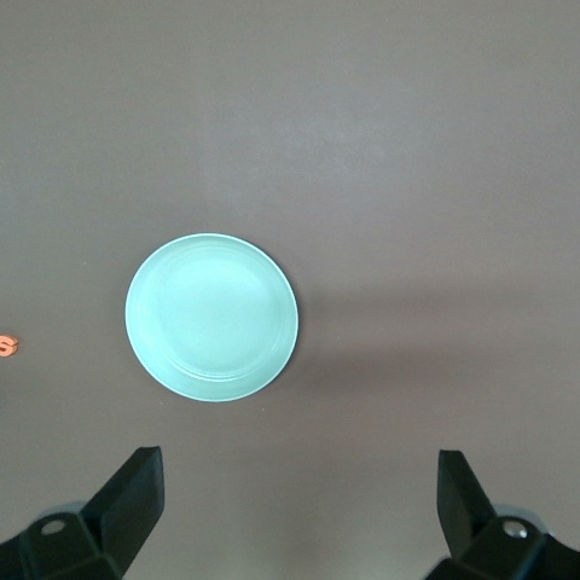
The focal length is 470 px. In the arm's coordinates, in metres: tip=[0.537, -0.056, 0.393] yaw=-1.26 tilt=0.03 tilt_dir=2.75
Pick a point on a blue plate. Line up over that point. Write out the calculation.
Blue plate: pixel (210, 313)
Going straight down, the gripper lands at: (331, 295)
Offset right in the picture ≈ -0.142 m
Offset up in the picture ≈ -0.018 m
Picture right, in the arm's axes = (cos(yaw), sin(yaw)) = (cos(-1.26), sin(-1.26)) = (0.306, -0.952)
Picture up, in the arm's axes = (-sin(yaw), cos(yaw)) = (0.952, 0.306)
Move = offset right × picture right + offset up × picture up = -0.142 × (0.306, -0.952) + (-0.018) × (0.952, 0.306) = (-0.061, 0.130) m
New position = tip + move = (0.537, -0.056) + (-0.061, 0.130) = (0.476, 0.074) m
Length of the move = √((-0.061)² + 0.130²) = 0.144 m
Lined up already (within 0.02 m)? 0.144 ≥ 0.02, so no
